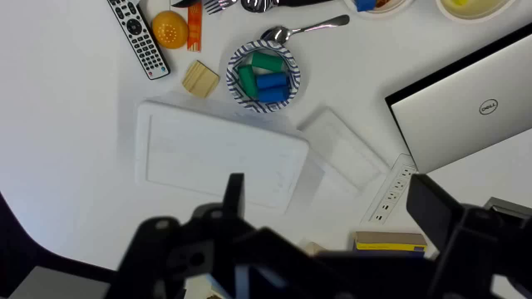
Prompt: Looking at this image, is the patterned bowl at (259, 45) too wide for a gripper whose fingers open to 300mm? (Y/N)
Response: N

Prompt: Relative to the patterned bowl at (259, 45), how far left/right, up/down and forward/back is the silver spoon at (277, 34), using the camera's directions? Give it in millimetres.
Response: 36mm right, then 24mm up, then 9mm forward

